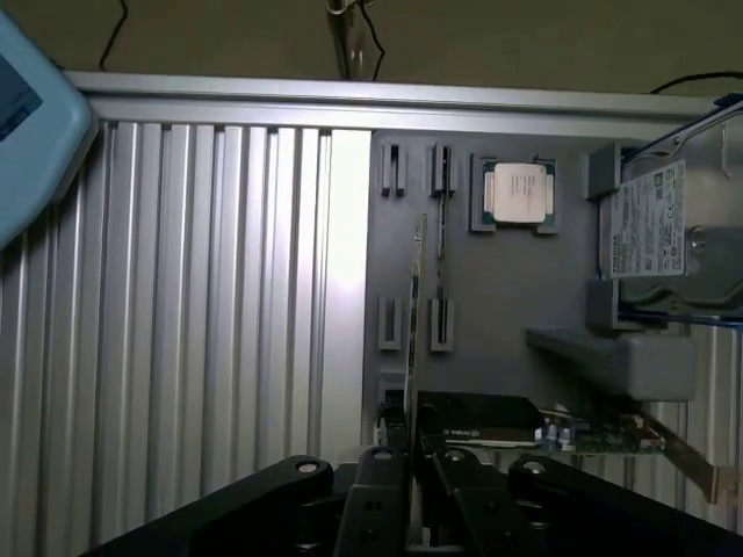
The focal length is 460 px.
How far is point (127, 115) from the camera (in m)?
0.336
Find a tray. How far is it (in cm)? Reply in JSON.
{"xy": [489, 301], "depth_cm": 33.2}
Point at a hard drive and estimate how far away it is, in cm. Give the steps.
Position in the image: (662, 231)
Endpoints: (671, 134), (671, 316)
Apparent size = 316 − 134 = 182 px
True size ≈ 10.3 cm
Distance = focal length × true size ÷ apparent size = 460 × 10.3 ÷ 182 = 26.0 cm
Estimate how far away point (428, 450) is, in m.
0.117
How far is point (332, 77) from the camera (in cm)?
119.1
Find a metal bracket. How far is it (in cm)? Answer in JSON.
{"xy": [690, 467], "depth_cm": 23.1}
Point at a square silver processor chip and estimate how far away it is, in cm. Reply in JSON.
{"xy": [518, 190], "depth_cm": 32.0}
